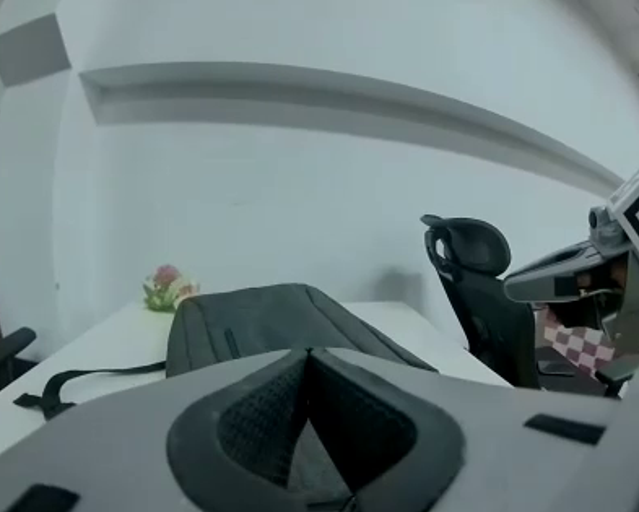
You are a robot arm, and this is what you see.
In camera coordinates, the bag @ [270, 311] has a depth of 45.0 centimetres.
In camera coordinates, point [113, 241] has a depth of 74.3 centimetres.
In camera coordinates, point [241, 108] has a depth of 74.6 centimetres.
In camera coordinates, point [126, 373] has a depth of 30.9 centimetres.
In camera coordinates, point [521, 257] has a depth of 112.2 centimetres.
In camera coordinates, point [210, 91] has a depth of 71.1 centimetres.
